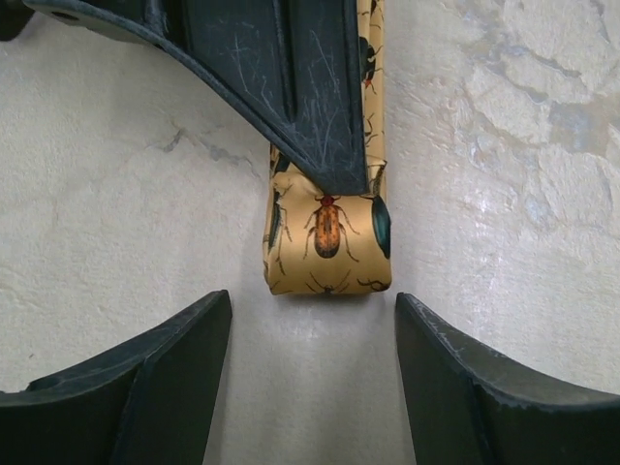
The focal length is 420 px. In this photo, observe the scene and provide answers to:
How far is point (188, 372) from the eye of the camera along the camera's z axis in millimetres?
107

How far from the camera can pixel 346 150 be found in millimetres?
131

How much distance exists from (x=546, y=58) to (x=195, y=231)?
0.17 metres

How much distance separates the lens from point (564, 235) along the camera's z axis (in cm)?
15.9

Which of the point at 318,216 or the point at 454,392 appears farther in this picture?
the point at 318,216

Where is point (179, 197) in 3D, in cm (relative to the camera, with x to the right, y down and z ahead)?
(-5.2, -1.4, 17.0)

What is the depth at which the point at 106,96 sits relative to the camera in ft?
0.61

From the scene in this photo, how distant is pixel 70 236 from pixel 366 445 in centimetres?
13.5

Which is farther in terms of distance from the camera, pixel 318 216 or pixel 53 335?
pixel 53 335

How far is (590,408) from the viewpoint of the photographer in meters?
0.04

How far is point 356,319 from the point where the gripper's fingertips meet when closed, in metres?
0.02

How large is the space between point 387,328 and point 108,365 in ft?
0.31

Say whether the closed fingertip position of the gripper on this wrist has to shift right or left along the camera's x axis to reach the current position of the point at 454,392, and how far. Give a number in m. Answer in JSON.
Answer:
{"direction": "right", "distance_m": 0.027}

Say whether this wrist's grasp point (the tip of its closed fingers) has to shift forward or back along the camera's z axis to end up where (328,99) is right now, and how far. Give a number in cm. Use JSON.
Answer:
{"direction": "back", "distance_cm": 1.9}

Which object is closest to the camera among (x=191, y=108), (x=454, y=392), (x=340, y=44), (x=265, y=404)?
(x=454, y=392)

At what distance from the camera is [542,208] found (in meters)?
0.16

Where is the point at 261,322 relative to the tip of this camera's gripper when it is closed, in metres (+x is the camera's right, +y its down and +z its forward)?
(-0.018, 0.008, 0.006)

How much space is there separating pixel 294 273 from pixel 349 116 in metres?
0.05

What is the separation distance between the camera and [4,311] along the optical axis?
0.522ft

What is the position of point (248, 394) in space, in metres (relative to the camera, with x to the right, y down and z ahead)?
(-0.021, 0.057, 0.147)

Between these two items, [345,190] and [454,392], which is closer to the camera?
[454,392]

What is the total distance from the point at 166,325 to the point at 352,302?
6.9 cm

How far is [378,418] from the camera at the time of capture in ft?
0.47

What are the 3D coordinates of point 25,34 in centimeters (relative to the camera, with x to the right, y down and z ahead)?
(-13.1, -9.1, 19.8)

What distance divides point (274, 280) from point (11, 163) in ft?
0.42

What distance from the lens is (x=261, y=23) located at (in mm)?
126

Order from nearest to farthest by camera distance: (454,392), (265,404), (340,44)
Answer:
(454,392) → (340,44) → (265,404)
